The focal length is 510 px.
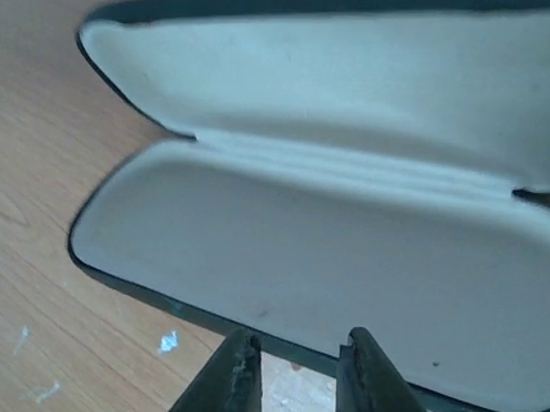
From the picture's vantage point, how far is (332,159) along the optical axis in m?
0.159

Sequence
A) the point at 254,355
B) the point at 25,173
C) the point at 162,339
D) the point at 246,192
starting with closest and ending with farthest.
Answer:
the point at 254,355 < the point at 246,192 < the point at 162,339 < the point at 25,173

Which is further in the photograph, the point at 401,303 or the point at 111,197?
the point at 111,197

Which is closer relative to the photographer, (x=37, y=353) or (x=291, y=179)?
(x=291, y=179)

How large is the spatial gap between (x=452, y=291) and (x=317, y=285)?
0.115ft

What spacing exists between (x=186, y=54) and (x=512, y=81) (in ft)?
0.305

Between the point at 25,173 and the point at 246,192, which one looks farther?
the point at 25,173

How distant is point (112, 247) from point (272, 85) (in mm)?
73

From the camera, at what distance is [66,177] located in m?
0.234

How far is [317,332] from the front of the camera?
0.126 meters

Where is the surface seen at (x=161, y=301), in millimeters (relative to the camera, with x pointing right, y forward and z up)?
(-32, 147, -27)

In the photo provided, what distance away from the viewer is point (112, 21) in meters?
0.140

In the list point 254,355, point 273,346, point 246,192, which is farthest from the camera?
point 246,192

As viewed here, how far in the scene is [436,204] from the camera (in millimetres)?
143

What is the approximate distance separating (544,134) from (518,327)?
1.84 inches

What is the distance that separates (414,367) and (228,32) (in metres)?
0.099

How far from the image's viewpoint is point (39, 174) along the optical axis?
243mm

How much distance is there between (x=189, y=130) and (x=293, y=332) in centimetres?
8.9

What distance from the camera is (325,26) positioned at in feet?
0.387

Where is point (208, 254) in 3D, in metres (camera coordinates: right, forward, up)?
(-0.020, 0.154, -0.014)

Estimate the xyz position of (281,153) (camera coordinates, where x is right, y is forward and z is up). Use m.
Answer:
(0.002, 0.168, 0.018)

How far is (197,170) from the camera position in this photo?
182mm

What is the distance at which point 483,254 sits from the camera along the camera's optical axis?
131 millimetres
